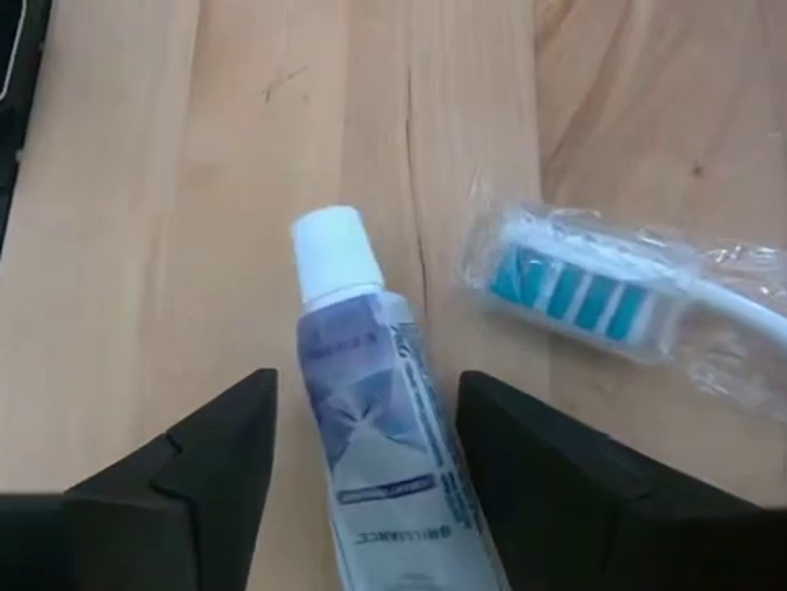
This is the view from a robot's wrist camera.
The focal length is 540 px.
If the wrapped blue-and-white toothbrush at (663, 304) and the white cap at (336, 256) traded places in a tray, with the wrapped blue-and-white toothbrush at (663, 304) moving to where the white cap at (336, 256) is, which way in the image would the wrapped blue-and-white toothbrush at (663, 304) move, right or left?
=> left
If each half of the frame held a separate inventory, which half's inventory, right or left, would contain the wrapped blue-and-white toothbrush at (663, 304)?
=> right
